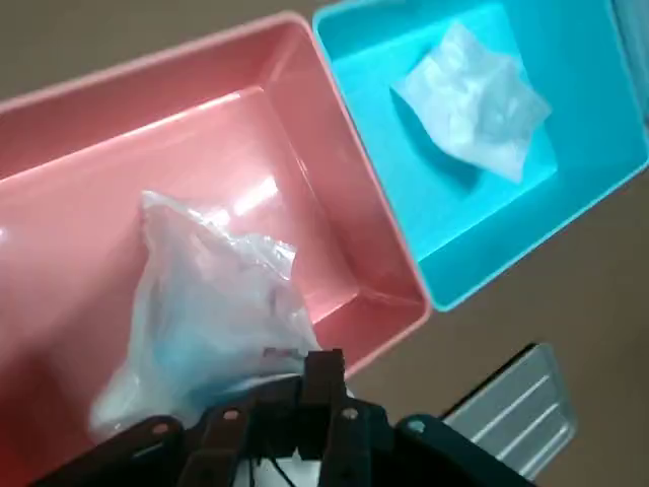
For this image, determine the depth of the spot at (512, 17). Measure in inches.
18.5
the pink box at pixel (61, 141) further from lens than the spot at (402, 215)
No.
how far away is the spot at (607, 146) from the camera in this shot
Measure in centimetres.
44.8
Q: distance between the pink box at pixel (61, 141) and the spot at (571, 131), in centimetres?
52.9
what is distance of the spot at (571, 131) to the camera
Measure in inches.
18.6
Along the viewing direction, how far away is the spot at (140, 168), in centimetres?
32.9
